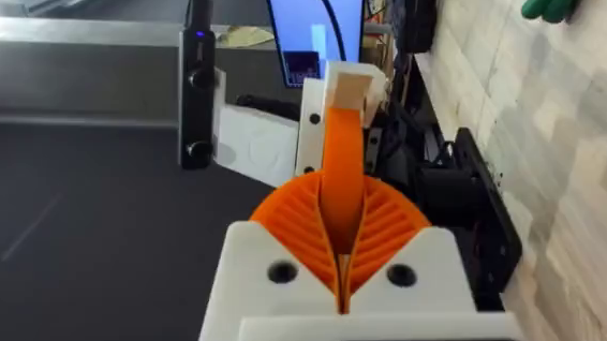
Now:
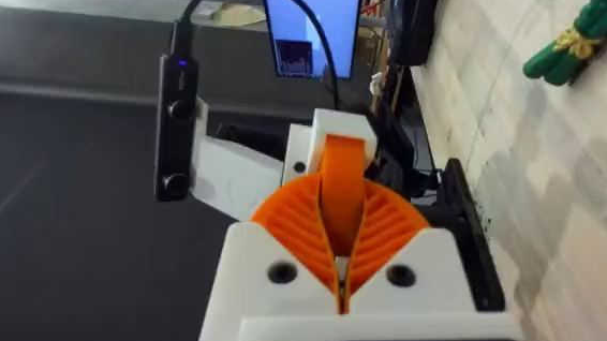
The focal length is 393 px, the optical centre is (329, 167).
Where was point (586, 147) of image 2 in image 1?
[589, 75]
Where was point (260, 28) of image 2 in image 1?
[267, 47]
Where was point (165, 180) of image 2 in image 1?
[189, 148]
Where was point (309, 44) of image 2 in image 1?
[316, 54]
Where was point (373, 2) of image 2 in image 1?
[376, 11]
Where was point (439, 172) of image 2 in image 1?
[449, 143]
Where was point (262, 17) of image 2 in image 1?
[268, 36]
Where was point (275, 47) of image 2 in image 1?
[283, 60]
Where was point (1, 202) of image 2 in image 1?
[25, 228]
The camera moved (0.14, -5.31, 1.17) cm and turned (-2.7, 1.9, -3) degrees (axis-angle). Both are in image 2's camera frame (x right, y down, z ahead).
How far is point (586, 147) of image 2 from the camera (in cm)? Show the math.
In image 1: (589, 75)
Lens distortion: small
With the camera's turn undone = (589, 75) rotated by (2.7, -1.9, 3) degrees = (578, 71)
Disparity in y = 71 - 147 = -76 px
Pixels from centre = 71 - 167 = -96 px
Depth = (focal length * move down - pixels from centre * move ahead) / disparity = (393 * (-5.31) - (-96) * 1.17) / (-76) = (-2086.83 - (-112.32)) / (-76) = -1974.51 / (-76) = 26.0 cm
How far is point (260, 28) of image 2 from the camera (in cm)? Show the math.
In image 1: (267, 47)
Lens distortion: small
With the camera's turn undone = (267, 47) rotated by (2.7, -1.9, 3) degrees = (259, 22)
Disparity in y = 22 - 28 = -6 px, too small to triangulate
Depth ~ 345.3 cm
